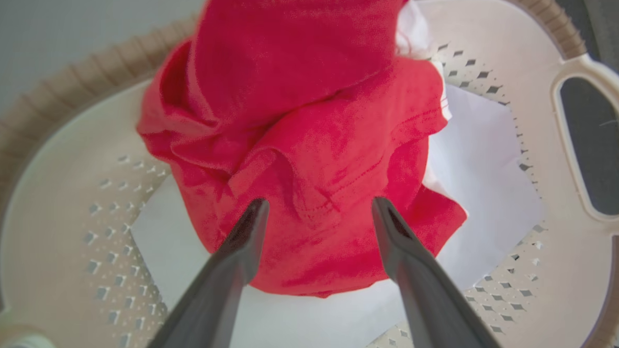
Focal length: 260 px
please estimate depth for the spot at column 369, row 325 about 20.0 cm
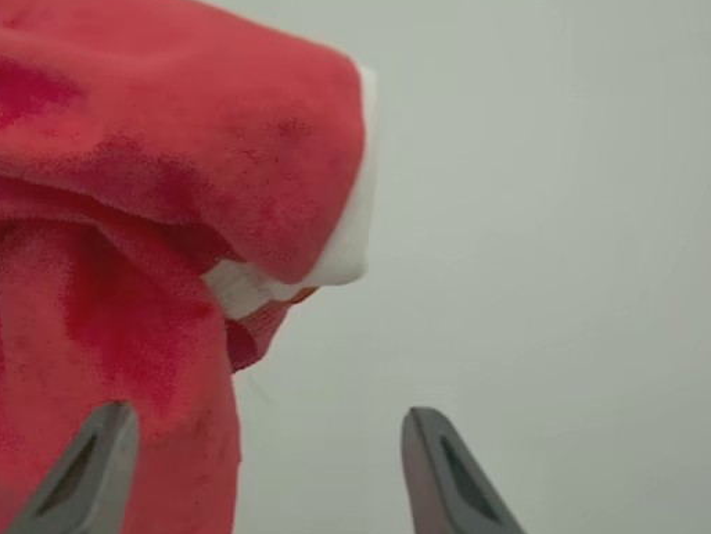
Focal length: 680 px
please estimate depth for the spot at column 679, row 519 about 55.1 cm
